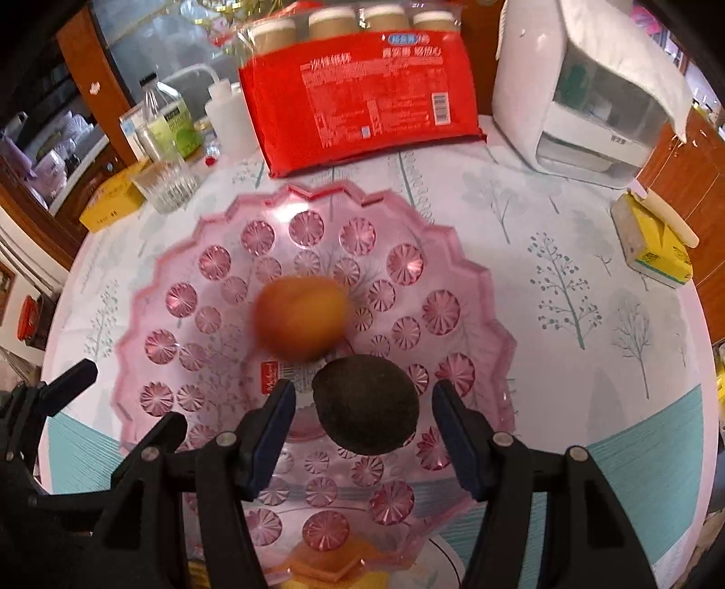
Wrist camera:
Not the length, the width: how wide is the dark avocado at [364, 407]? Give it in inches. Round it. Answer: 2
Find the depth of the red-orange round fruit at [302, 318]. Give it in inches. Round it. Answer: 6
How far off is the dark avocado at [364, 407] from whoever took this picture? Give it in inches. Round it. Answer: 5
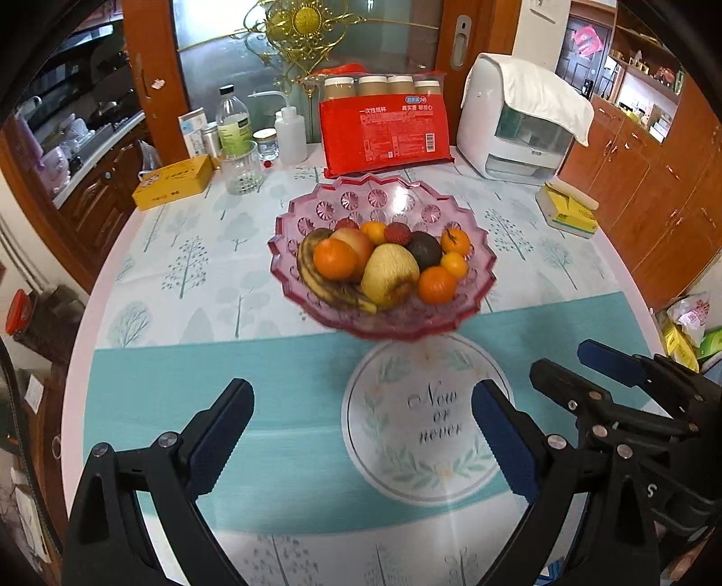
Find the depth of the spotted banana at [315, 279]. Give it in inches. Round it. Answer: 11
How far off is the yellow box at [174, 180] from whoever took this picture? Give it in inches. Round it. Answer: 17
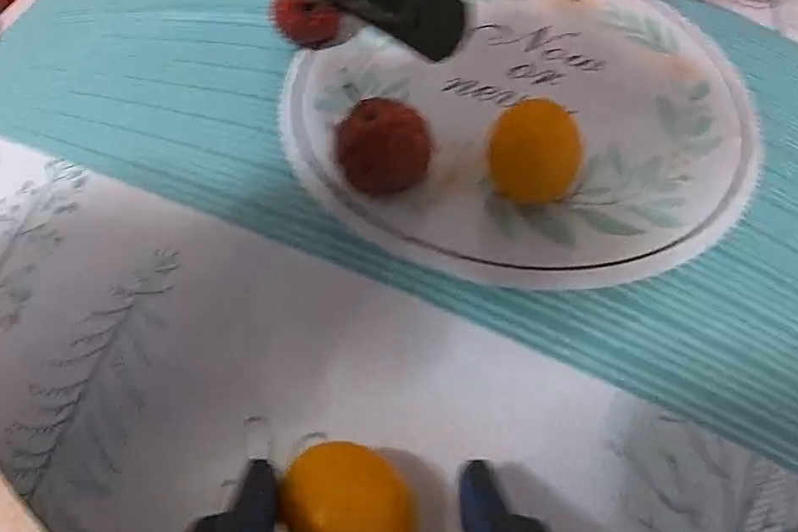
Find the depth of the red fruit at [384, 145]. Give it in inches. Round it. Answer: 6
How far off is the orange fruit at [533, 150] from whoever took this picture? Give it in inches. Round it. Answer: 6
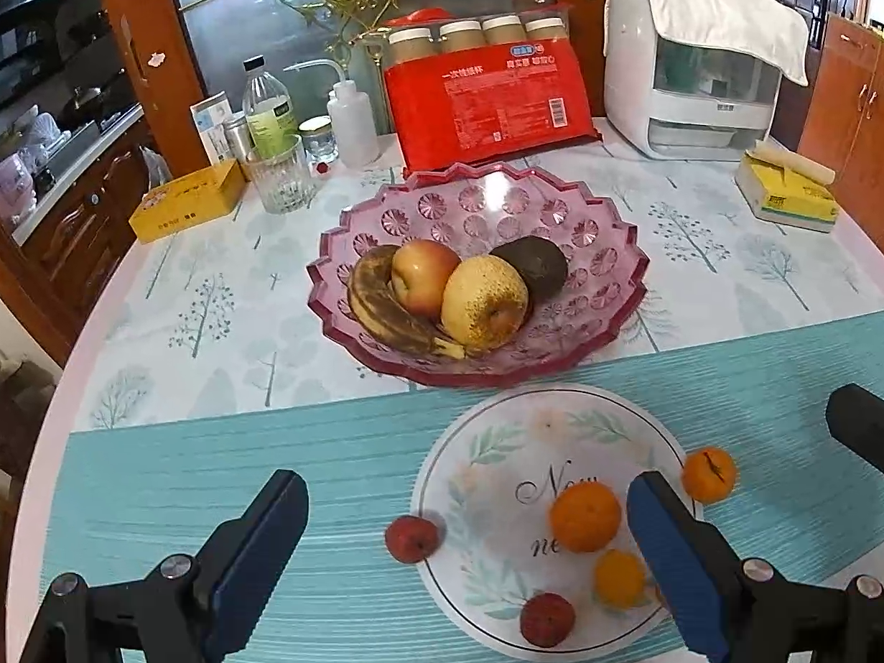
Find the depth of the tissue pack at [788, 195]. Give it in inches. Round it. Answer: 17
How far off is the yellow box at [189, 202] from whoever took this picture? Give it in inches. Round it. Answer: 21
